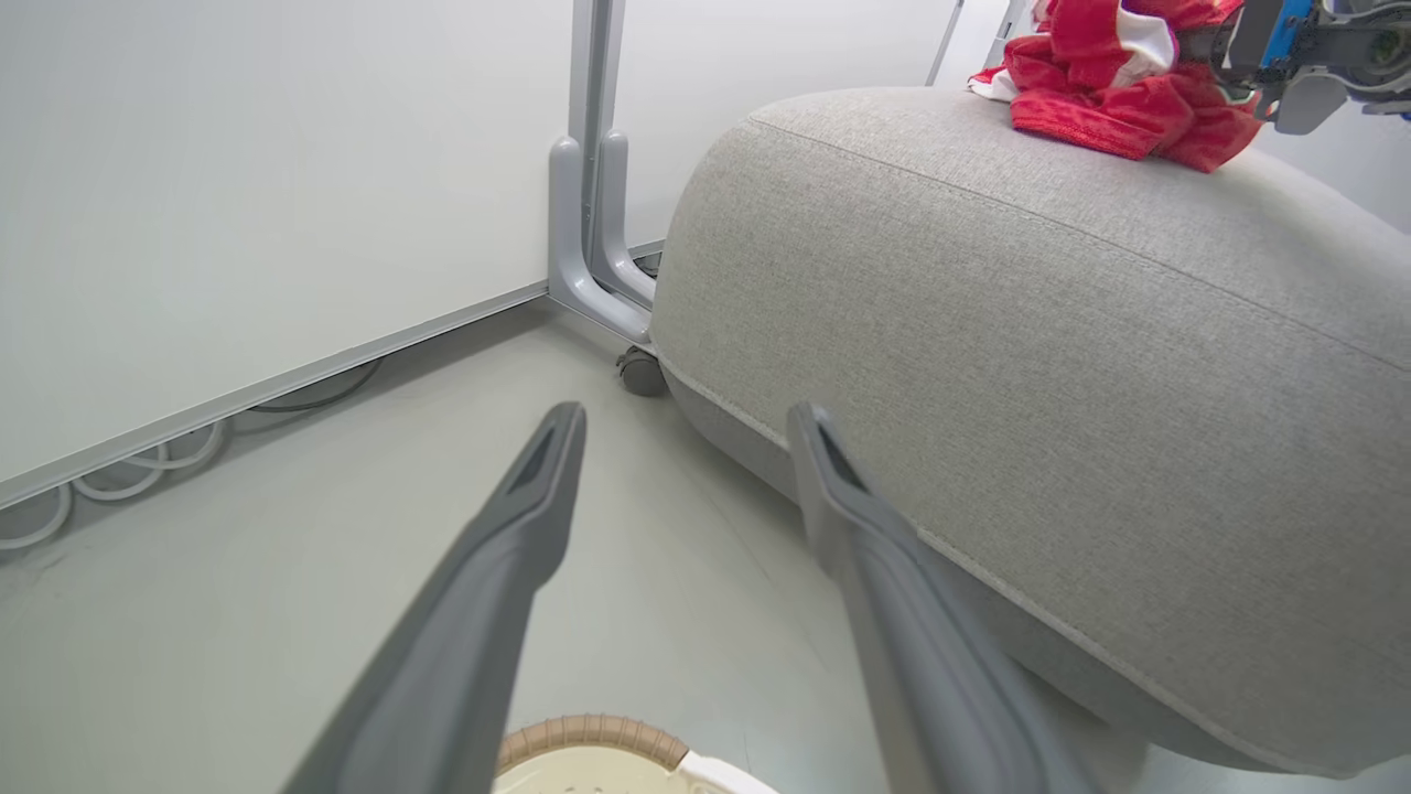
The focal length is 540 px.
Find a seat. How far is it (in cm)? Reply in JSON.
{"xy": [1047, 330], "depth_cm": 28.4}
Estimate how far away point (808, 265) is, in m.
0.358
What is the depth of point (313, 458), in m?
0.487
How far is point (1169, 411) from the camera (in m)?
0.259
